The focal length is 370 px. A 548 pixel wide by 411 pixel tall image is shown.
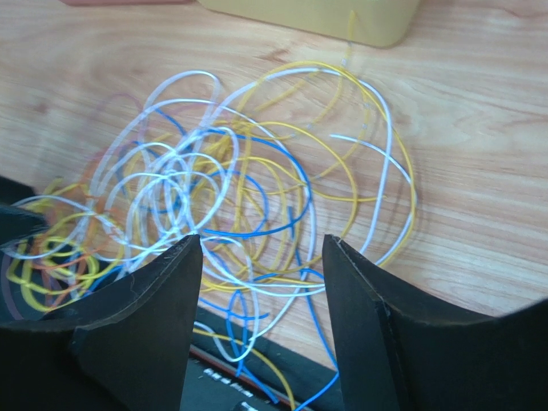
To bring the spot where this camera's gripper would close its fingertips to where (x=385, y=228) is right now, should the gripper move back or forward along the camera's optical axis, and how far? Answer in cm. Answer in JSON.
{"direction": "forward", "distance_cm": 9.2}

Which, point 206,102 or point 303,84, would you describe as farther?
point 206,102

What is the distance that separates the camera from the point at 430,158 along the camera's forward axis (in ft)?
0.776

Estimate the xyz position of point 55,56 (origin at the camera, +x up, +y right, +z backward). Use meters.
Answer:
(0.159, -0.233, -0.380)

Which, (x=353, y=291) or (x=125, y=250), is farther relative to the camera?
(x=125, y=250)

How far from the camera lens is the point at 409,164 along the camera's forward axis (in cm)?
23.1

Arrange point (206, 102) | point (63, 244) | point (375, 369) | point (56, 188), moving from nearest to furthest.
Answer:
point (375, 369) < point (206, 102) < point (63, 244) < point (56, 188)

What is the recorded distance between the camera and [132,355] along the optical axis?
7.3 cm

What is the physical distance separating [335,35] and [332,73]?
27mm

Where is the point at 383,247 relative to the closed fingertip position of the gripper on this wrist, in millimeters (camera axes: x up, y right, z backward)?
(-10, 77, -91)

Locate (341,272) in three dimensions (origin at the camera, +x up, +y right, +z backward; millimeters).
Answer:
(-20, 21, -114)

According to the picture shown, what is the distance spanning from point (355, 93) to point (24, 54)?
376mm

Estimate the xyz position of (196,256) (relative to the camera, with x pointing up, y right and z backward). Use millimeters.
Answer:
(-19, -29, -139)

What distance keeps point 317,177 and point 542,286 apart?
14.5 centimetres

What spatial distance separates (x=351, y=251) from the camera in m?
0.122

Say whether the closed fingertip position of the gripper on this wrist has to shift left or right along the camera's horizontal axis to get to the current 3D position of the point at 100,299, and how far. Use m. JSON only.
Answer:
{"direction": "left", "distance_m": 0.035}

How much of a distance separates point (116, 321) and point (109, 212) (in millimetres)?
285

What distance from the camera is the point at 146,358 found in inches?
3.23

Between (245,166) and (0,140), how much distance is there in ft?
1.015

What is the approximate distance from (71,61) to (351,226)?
0.331m

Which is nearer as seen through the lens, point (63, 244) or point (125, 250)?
point (125, 250)

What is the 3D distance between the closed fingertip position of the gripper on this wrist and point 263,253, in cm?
11.9

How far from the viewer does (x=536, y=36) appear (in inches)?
8.79

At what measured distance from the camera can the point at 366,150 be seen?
0.252 metres

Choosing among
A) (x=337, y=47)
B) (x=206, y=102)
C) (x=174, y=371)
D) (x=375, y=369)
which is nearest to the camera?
(x=375, y=369)

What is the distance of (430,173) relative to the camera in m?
0.236

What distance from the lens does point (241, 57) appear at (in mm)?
296
